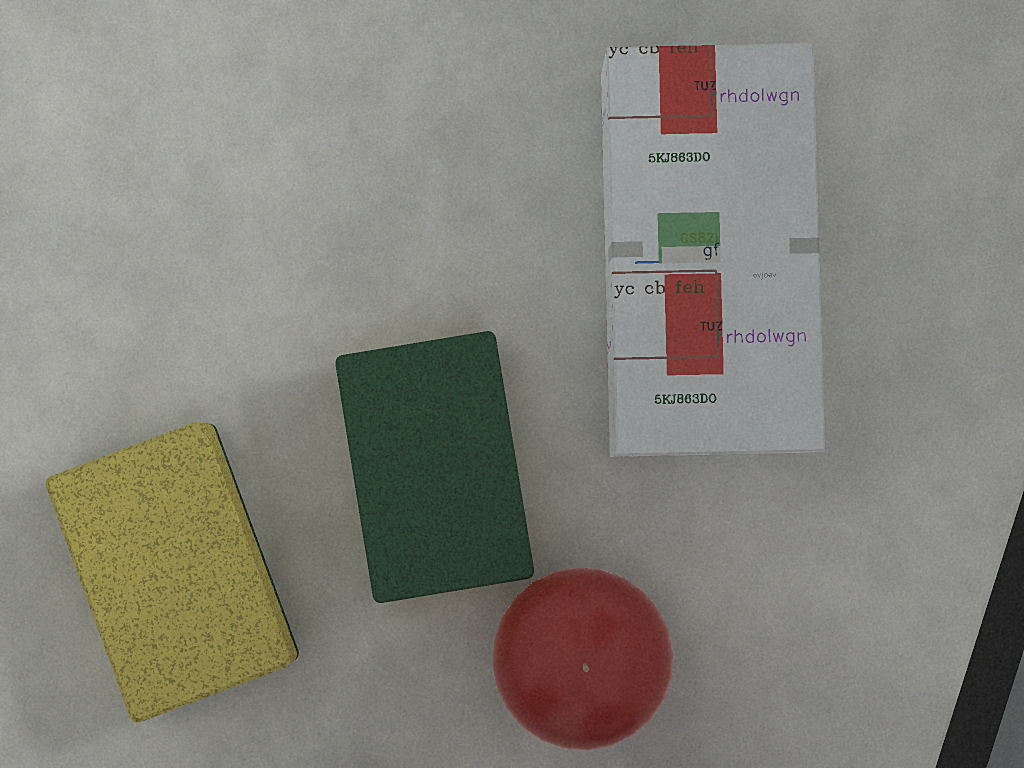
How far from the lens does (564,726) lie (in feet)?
2.598

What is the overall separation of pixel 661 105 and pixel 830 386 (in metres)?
0.150

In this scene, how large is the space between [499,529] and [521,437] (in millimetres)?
53

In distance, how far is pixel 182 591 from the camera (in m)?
0.821

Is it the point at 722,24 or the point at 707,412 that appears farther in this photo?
the point at 722,24

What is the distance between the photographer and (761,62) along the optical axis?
807mm

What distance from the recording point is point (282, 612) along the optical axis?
85.0 cm

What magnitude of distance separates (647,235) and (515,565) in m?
0.150

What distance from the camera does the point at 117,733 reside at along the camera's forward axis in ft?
2.799

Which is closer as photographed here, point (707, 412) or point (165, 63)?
point (707, 412)

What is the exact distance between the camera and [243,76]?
2.844ft

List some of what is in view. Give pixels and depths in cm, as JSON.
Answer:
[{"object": "box", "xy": [712, 250], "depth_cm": 80.3}]

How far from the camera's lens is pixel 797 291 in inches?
31.57

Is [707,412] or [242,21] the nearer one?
[707,412]

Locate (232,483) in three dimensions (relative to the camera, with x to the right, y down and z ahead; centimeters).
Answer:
(-12.1, 4.3, 84.4)

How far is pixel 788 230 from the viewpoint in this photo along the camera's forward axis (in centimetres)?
80.3

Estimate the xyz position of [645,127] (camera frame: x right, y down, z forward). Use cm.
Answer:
(5.5, -10.6, 80.5)

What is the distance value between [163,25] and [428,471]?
0.235 metres
